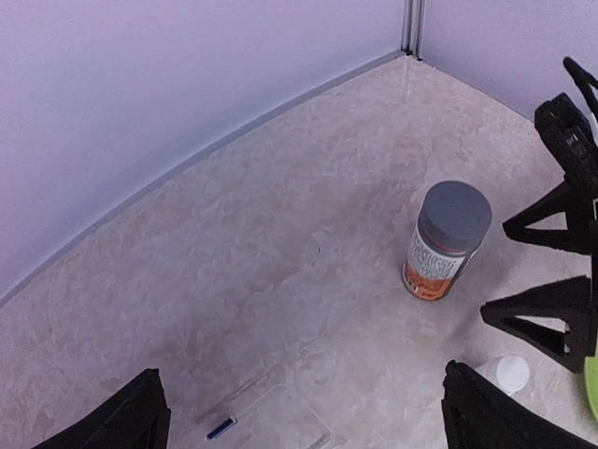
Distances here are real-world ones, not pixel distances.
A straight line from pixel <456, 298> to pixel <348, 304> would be 0.104m long.
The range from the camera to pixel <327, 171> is 0.392m.
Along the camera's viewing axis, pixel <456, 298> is 0.282m out.
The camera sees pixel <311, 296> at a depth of 0.301m.
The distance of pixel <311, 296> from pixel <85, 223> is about 0.330m.
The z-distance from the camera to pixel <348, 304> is 0.293m.
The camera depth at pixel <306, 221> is 0.352m.
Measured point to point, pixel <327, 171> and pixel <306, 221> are 0.077m apart.
